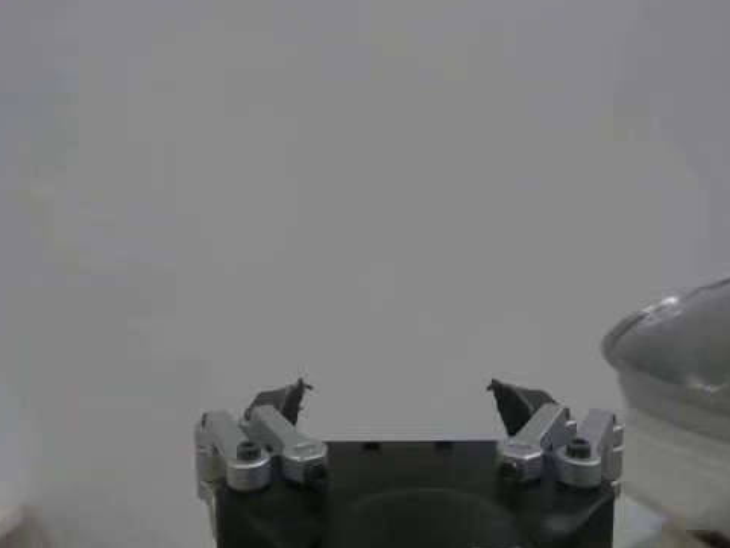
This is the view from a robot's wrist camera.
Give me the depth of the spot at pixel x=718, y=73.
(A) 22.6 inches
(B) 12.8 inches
(A) 22.6 inches
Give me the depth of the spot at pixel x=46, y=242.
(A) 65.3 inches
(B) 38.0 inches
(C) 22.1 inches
(C) 22.1 inches
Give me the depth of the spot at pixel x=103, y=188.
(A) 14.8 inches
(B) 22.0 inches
(B) 22.0 inches
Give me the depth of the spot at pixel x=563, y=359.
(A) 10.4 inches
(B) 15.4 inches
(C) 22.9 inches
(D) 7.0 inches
(C) 22.9 inches
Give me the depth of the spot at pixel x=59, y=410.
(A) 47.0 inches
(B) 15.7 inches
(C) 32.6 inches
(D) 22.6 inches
(D) 22.6 inches
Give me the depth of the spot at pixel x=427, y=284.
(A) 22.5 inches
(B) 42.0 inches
(A) 22.5 inches
